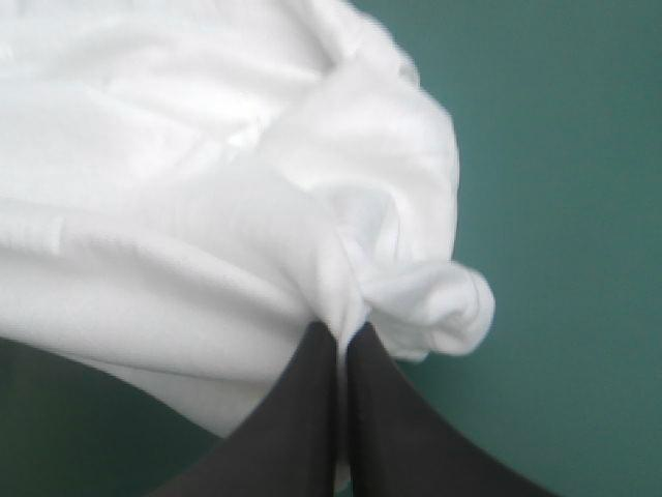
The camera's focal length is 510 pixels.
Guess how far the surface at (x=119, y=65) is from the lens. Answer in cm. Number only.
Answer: 20.1
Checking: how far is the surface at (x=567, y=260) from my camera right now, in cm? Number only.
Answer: 22.7
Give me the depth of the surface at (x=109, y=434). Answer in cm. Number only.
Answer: 22.2
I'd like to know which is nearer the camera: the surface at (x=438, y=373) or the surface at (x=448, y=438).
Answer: surface at (x=448, y=438)
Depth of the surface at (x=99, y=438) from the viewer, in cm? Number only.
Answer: 22.2
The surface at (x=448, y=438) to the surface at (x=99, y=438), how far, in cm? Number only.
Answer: 19.9
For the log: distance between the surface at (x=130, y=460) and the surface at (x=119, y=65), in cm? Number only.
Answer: 16.3
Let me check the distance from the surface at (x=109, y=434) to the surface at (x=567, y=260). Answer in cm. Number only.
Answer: 21.3
